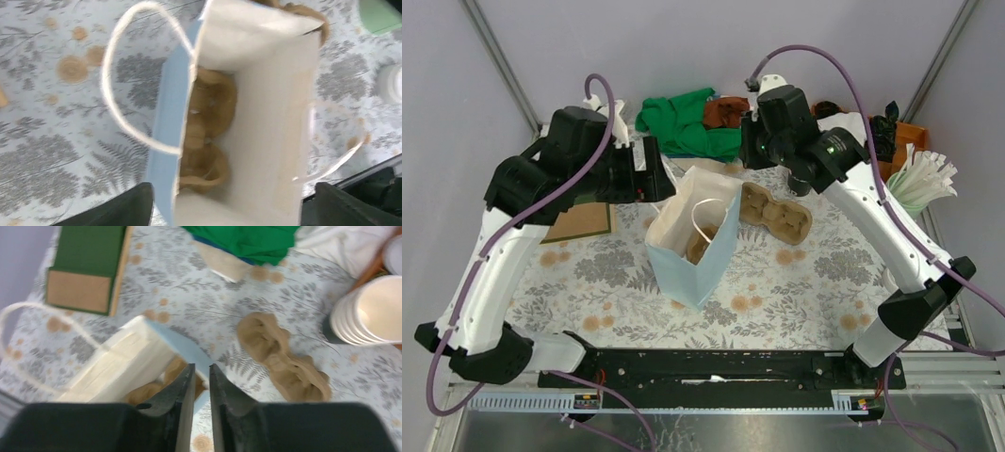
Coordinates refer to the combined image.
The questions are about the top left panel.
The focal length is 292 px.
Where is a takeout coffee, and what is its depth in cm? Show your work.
Pixel: (401, 83)
Edge pixels: (398, 64), (398, 103)
Apparent size = 103 − 64 = 39 px
Physical size ≈ 8.6 cm
Depth = focal length × physical size / apparent size = 292 × 8.6 / 39 = 64.4 cm
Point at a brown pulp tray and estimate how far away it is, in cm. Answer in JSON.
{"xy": [207, 132], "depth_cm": 48.2}
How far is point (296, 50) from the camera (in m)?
0.314
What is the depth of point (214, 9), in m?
0.257
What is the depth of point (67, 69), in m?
0.424
